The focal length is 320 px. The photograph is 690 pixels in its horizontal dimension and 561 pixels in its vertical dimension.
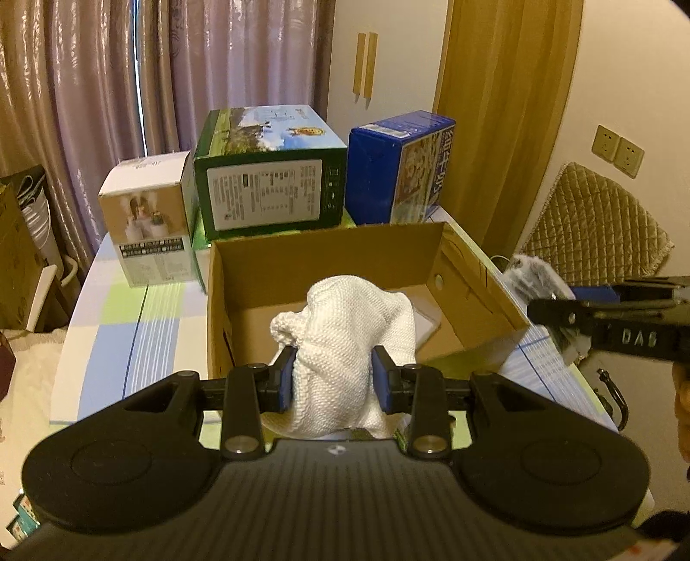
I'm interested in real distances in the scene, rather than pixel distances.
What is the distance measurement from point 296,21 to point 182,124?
2.160 feet

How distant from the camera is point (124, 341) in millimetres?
397

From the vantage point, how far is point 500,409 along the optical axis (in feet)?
0.225

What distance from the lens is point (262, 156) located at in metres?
0.378

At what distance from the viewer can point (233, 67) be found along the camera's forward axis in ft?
3.488

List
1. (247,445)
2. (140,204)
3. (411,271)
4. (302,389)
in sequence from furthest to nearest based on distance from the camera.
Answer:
(411,271) > (140,204) > (302,389) > (247,445)

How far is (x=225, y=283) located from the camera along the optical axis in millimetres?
422

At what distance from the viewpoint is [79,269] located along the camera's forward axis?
1.273 metres

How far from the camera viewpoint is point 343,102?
3.653ft

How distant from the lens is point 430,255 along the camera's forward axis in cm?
49.6

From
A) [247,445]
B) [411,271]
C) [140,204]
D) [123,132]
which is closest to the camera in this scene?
[247,445]

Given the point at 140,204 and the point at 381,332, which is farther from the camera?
the point at 140,204

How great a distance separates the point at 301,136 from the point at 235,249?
182 millimetres

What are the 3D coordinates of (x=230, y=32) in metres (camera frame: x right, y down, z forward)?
(-0.421, -0.959, 0.960)

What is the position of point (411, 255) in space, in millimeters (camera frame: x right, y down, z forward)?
(114, -28, 484)

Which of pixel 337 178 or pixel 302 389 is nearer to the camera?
pixel 302 389

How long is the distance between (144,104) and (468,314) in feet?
4.467

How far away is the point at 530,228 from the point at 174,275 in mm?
1045

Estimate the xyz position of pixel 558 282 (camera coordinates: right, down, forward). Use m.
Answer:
(0.163, 0.006, 0.197)

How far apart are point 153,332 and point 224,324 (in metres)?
0.168

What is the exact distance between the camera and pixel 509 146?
2.489 feet

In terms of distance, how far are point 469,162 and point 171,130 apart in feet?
3.830

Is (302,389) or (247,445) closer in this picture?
(247,445)
